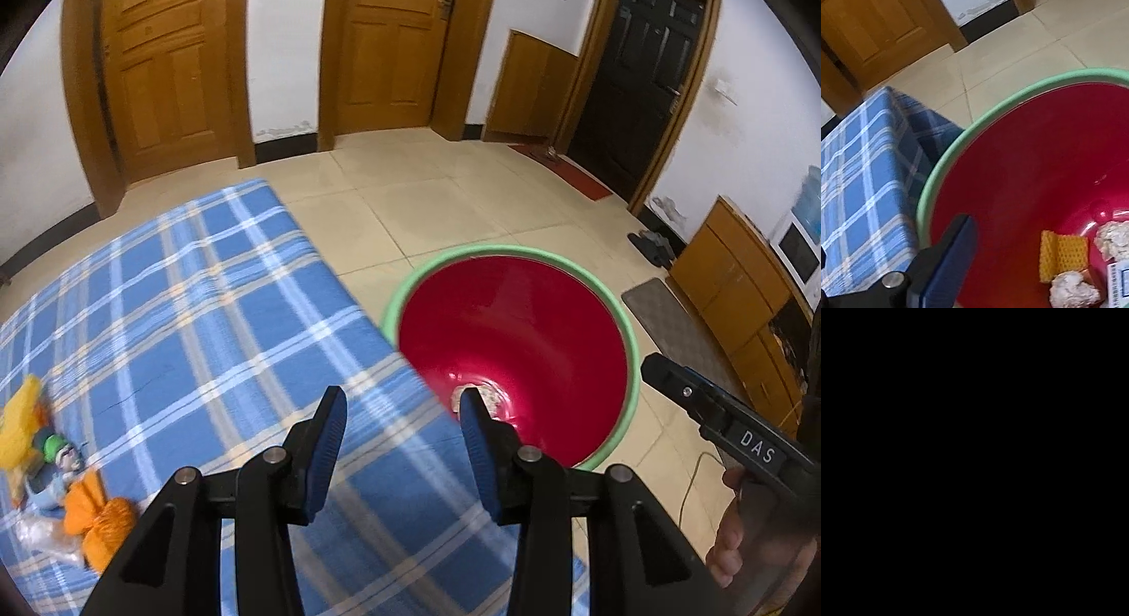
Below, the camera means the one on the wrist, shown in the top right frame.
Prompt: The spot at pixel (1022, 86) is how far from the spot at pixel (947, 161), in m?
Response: 0.99 metres

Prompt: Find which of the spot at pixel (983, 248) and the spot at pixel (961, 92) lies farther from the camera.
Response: The spot at pixel (961, 92)

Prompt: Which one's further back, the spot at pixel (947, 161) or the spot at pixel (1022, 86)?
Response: The spot at pixel (1022, 86)

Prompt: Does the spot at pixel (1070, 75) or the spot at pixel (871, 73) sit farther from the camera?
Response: The spot at pixel (871, 73)

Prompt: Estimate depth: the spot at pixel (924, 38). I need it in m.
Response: 1.92 metres

